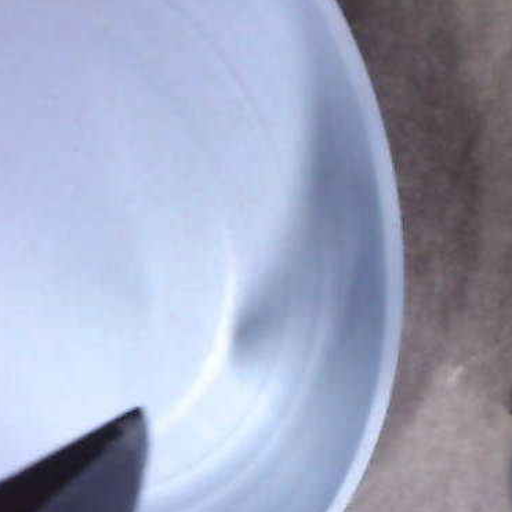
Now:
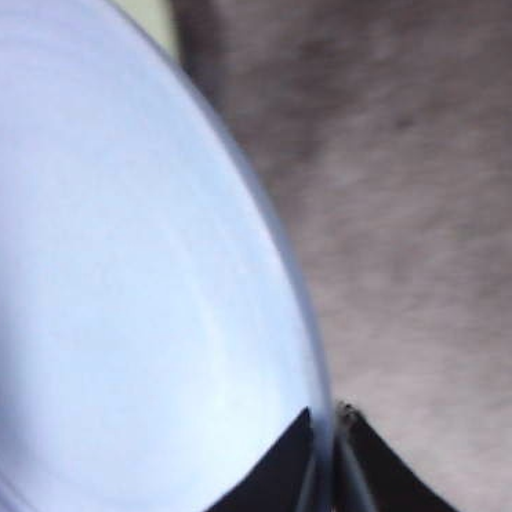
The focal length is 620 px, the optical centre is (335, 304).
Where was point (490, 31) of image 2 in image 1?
out of view
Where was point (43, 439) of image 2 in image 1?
out of view
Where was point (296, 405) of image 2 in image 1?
moved
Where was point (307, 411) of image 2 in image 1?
on the gripper
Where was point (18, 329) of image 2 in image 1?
out of view
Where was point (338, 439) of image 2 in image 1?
on the gripper
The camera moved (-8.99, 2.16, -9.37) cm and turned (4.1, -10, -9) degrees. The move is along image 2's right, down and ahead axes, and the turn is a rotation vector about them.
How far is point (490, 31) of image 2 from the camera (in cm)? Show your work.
In image 1: out of view, so can't triangulate
Depth by eye ≈ 25.6 cm
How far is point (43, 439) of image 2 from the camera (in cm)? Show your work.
In image 1: out of view, so can't triangulate
Depth by eye ≈ 19.9 cm
